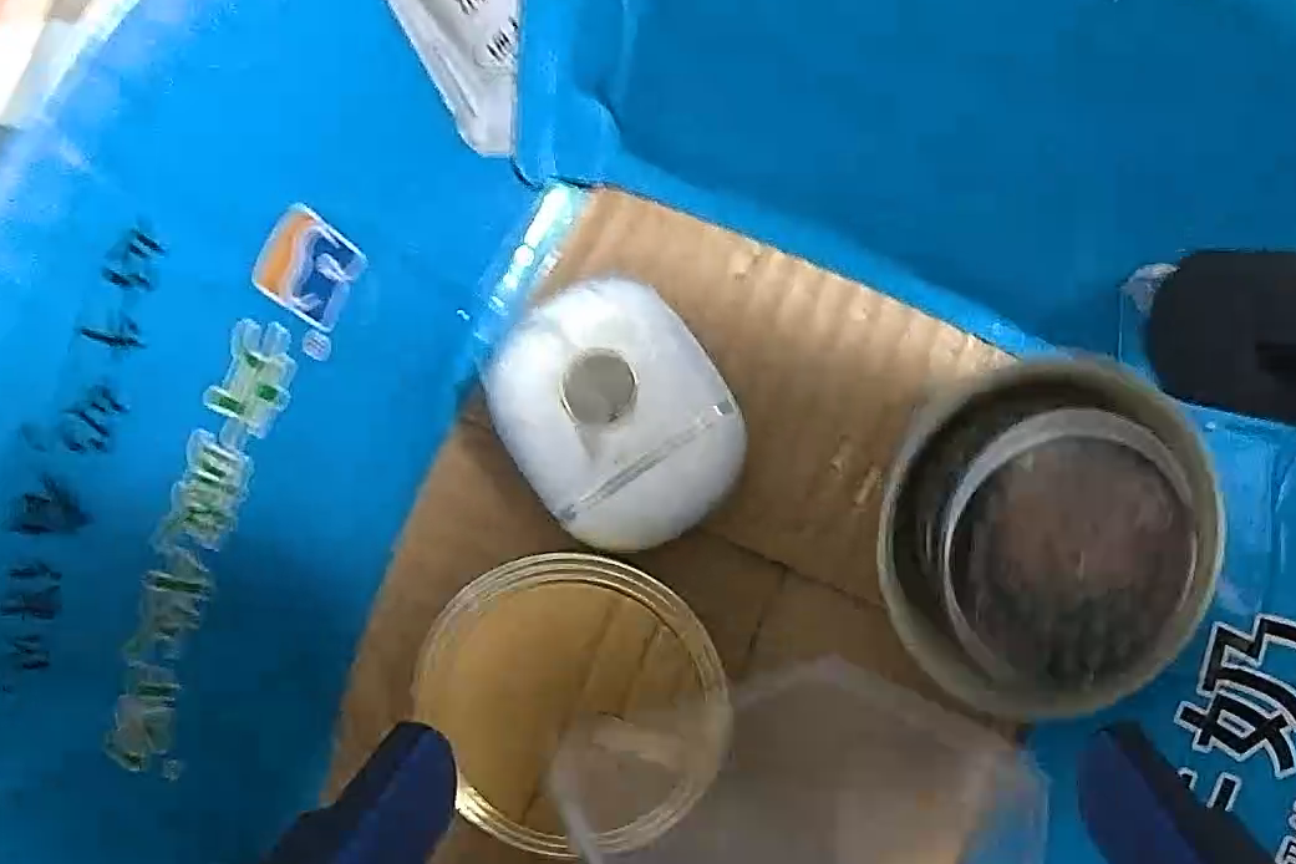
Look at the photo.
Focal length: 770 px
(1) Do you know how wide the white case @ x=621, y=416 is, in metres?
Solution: 0.044 metres
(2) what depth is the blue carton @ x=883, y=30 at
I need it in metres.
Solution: 0.129 metres
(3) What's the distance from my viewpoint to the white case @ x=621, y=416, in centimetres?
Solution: 14.8 centimetres
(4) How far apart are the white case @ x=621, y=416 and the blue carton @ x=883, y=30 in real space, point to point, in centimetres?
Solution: 9.4 centimetres
